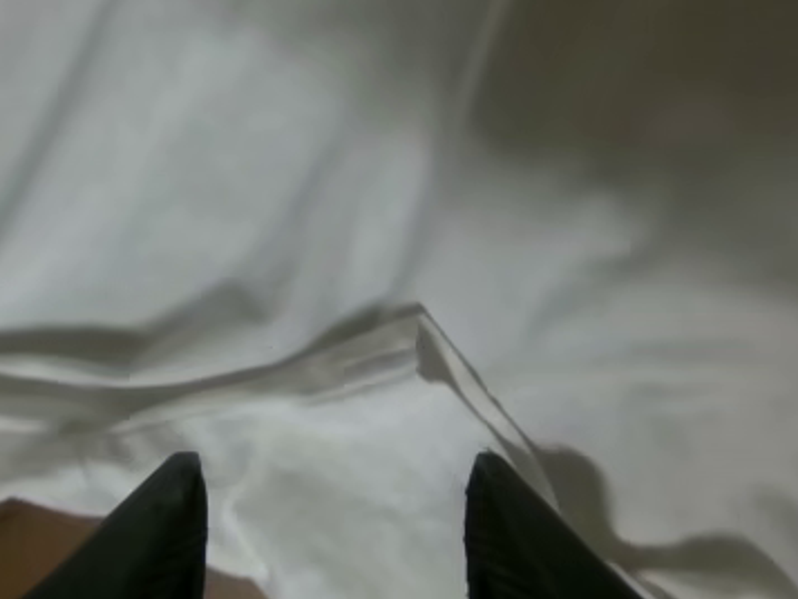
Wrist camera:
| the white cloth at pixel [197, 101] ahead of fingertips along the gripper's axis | 109 mm. |
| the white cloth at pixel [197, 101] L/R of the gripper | Left. |
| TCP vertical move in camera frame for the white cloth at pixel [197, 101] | Up. |
